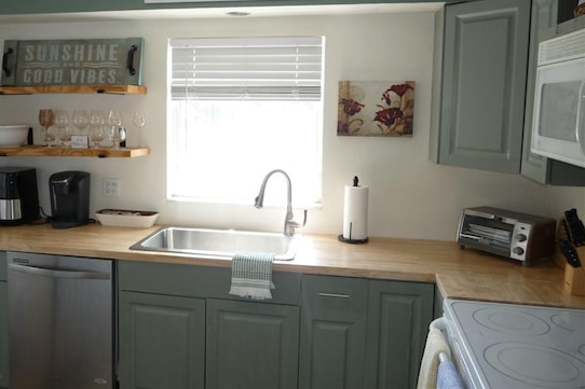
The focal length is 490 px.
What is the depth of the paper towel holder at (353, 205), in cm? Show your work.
Opposite edges: (354, 175), (354, 243)
Real size ≈ 35.3 cm
Size in the image = 243 - 175 = 68 px
Distance from the camera = focal length × real size / size in the image = 490 × 35.3 / 68 = 254.4 cm
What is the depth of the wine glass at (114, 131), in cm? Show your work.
Opposite edges: (113, 110), (116, 147)
Real size ≈ 21.6 cm
Size in the image = √((116 - 113)² + (147 - 110)²) = 37 px
Distance from the camera = focal length × real size / size in the image = 490 × 21.6 / 37 = 286.1 cm
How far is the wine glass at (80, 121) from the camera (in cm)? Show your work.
Opposite edges: (80, 109), (80, 131)
Real size ≈ 12.3 cm
Size in the image = 131 - 109 = 22 px
Distance from the camera = focal length × real size / size in the image = 490 × 12.3 / 22 = 274.0 cm
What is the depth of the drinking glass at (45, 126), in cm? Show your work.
Opposite edges: (46, 108), (46, 146)
Real size ≈ 22.5 cm
Size in the image = 146 - 108 = 38 px
Distance from the camera = focal length × real size / size in the image = 490 × 22.5 / 38 = 290.1 cm
